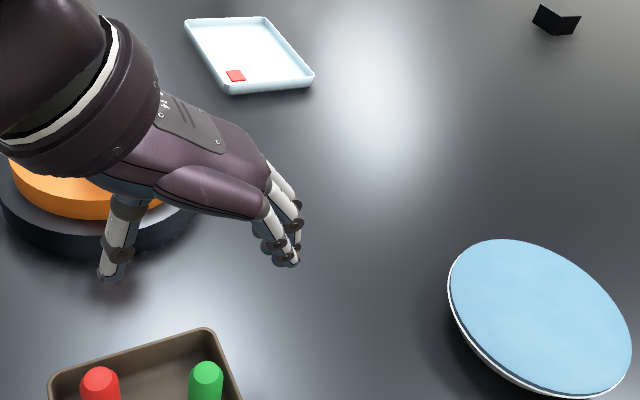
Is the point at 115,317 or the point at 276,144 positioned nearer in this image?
the point at 115,317

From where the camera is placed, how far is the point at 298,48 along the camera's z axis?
796mm

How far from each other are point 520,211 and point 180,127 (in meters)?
0.482

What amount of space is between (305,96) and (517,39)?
51.0 cm

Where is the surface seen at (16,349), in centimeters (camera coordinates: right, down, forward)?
(-21.7, 10.7, 37.7)

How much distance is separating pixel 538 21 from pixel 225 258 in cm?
88.0

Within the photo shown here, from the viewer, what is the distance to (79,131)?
177 mm

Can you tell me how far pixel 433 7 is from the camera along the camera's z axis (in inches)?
40.40

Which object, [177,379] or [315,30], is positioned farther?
[315,30]

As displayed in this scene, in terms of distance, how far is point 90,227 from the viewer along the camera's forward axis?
0.430 metres

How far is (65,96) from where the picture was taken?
0.570 ft

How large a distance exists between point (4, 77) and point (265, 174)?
0.401 feet

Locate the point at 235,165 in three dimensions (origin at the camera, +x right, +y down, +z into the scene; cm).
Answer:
(-3.9, -1.6, 24.1)

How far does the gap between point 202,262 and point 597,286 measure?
35.9 centimetres

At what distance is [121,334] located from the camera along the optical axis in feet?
1.313

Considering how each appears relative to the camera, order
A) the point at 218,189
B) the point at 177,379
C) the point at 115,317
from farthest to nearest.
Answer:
the point at 115,317
the point at 177,379
the point at 218,189

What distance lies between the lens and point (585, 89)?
879mm

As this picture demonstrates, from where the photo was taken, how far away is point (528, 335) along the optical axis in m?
0.423

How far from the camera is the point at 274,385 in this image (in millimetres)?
393

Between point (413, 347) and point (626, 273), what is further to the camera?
point (626, 273)

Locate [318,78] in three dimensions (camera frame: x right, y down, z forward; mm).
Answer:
(-2, -171, 741)

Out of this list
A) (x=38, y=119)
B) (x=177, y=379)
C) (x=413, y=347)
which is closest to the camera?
(x=38, y=119)

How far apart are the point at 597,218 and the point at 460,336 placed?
28.0 cm
